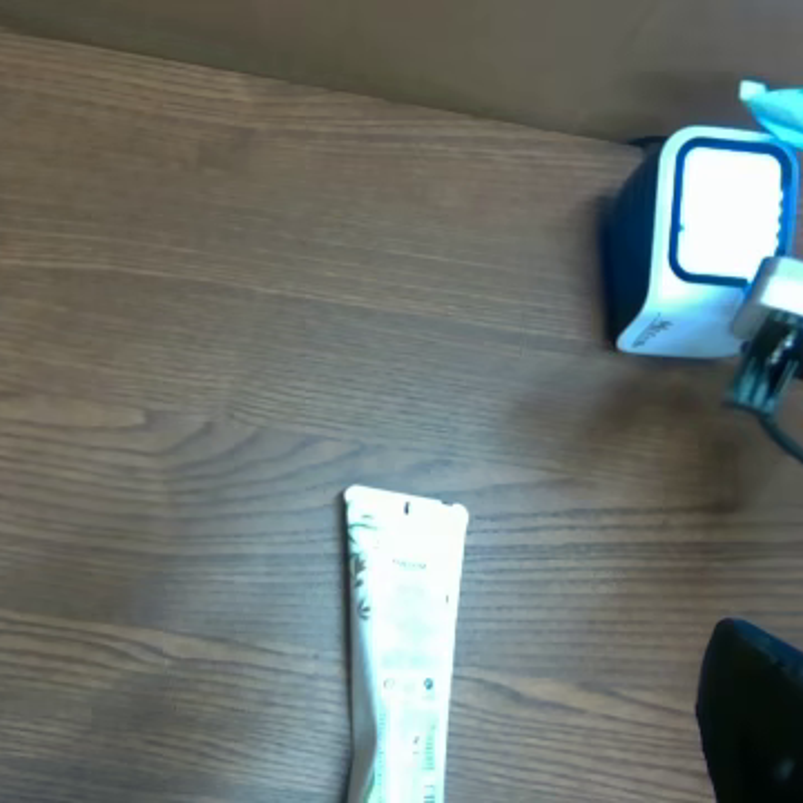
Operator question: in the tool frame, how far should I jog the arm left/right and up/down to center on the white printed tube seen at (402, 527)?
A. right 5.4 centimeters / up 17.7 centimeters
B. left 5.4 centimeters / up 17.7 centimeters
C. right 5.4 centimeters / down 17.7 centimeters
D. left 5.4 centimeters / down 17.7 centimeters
C.
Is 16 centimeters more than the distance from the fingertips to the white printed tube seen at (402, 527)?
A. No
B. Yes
A.
